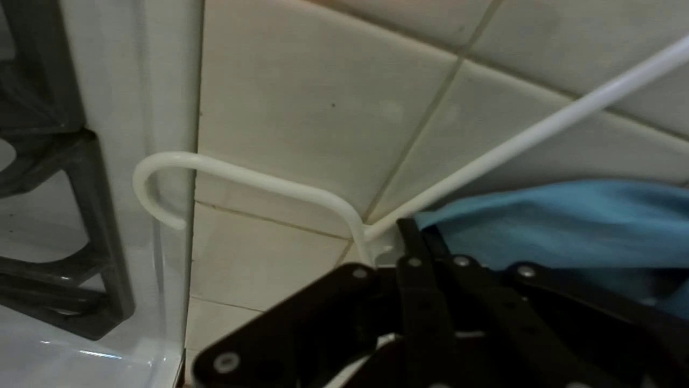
**Question:** please estimate depth for the point at (33, 247)
Measure in millimeters. Roughly is fine.
**Answer:** 248 mm.

**Question:** please estimate depth for the point at (536, 315)
Measure in millimeters. Roughly is fine.
**Answer:** 94 mm.

**Question:** please estimate depth for the point at (338, 104)
Measure in millimeters. Roughly is fine.
**Answer:** 141 mm.

**Question:** please estimate depth for the point at (520, 247)
Measure in millimeters. Roughly is fine.
**Answer:** 171 mm.

**Question:** please estimate depth for the point at (10, 77)
Measure in millimeters. Roughly is fine.
**Answer:** 147 mm.

**Question:** please estimate depth for the point at (131, 235)
Measure in millimeters. Roughly is fine.
**Answer:** 225 mm.

**Question:** depth of the point at (358, 111)
Measure in millimeters. Roughly is fine.
**Answer:** 143 mm.

